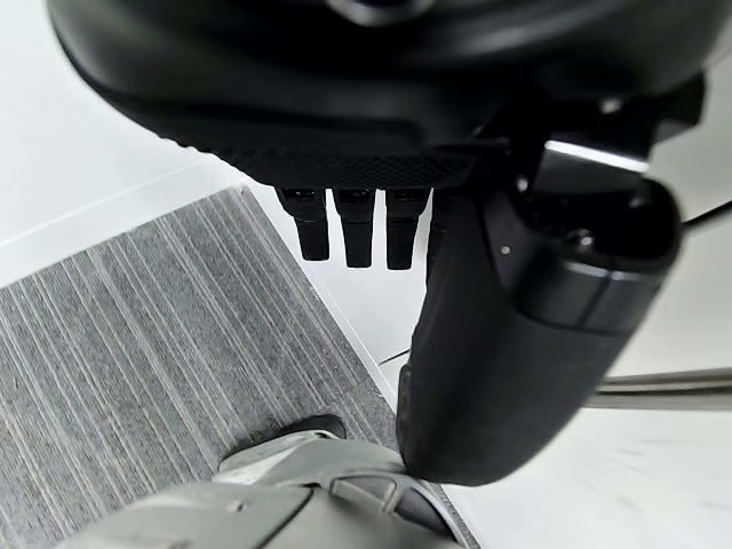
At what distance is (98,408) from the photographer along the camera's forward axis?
50.4 centimetres

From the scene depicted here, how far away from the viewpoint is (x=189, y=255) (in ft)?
1.913

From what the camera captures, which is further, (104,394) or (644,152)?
(104,394)

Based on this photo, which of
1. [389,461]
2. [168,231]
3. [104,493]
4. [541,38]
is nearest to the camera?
[541,38]

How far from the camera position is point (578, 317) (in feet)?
0.128

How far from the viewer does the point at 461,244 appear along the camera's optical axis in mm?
45

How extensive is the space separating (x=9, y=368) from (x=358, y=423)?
531 millimetres

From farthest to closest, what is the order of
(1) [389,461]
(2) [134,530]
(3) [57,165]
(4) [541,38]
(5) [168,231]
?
(5) [168,231]
(3) [57,165]
(1) [389,461]
(2) [134,530]
(4) [541,38]

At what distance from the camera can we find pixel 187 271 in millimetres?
576

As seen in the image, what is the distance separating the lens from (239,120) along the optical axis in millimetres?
46

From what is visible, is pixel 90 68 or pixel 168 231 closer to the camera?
pixel 90 68

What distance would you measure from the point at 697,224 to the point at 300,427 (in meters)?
0.554

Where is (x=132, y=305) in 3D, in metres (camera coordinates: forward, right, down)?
(0.547, -0.405, 0.021)

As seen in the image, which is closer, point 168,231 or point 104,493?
point 104,493

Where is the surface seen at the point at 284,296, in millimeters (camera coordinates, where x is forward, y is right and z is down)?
(595, -174, 7)

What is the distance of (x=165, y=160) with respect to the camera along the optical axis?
0.481 metres

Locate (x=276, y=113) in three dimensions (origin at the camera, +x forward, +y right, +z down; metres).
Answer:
(0.044, -0.014, -0.023)

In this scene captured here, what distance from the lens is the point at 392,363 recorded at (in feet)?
1.513

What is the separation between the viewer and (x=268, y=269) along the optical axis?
1.974 feet

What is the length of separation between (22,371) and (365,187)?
0.694 metres

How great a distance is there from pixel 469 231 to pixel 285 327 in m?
0.570

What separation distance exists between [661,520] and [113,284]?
697 mm

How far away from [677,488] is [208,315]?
594 millimetres
